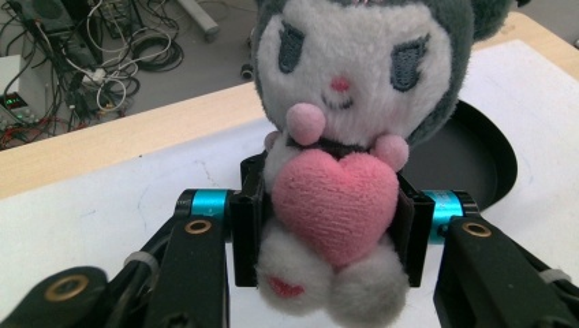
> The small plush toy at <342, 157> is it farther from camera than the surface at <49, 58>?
Nope.
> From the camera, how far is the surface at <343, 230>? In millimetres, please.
72 millimetres.
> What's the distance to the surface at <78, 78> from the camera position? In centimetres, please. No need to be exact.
124 centimetres.
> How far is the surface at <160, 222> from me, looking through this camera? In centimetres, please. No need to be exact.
27 centimetres.
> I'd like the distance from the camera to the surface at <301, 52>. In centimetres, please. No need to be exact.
7 centimetres.
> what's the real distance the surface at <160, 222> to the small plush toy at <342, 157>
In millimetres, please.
241 millimetres.
